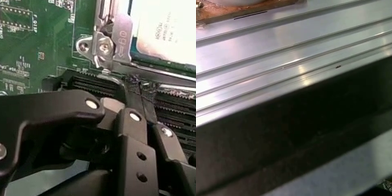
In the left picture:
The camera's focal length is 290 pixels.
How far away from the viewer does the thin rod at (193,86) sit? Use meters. 0.151 meters
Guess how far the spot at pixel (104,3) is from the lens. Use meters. 0.141 meters
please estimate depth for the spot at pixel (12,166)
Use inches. 2.8 inches
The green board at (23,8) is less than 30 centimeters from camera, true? yes
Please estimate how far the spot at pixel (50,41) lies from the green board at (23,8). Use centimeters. 2.2 centimeters
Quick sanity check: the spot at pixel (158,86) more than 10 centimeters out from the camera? yes
